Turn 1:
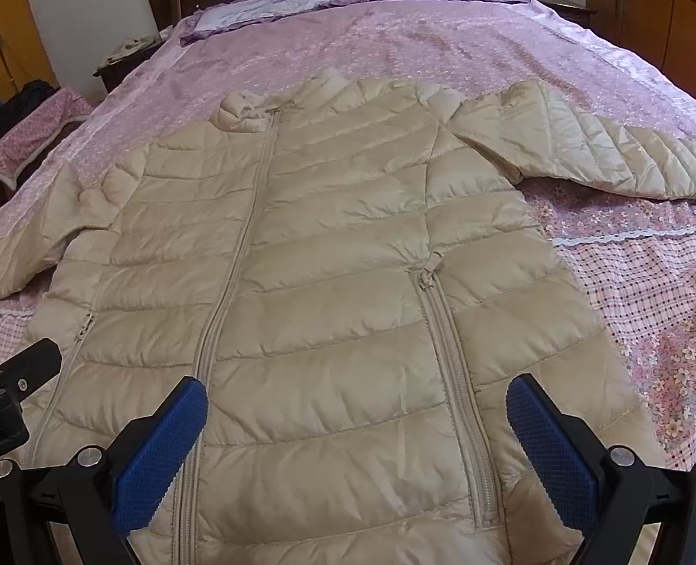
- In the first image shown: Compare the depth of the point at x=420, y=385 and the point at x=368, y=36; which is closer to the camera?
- the point at x=420, y=385
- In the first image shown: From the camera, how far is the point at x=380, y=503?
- about 12.7 centimetres
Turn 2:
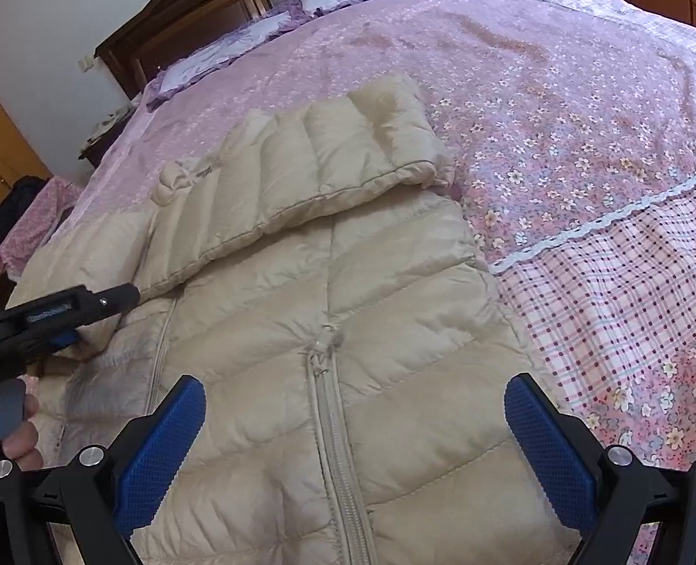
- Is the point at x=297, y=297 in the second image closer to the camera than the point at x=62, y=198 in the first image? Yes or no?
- yes
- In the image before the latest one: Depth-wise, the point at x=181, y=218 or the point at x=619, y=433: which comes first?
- the point at x=619, y=433
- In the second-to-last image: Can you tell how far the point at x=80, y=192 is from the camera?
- about 32.5 centimetres
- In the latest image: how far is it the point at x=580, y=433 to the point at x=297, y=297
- about 15.5 centimetres
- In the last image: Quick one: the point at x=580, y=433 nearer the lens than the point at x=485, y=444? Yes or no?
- yes
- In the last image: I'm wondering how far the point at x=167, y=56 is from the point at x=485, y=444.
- about 205.7 centimetres
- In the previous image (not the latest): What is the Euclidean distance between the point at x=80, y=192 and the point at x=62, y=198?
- about 3.0 centimetres
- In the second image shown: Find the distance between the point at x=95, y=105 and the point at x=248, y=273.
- about 223.4 centimetres
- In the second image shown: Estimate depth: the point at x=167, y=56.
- about 144.4 centimetres
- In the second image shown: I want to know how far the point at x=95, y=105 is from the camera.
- about 158.3 centimetres
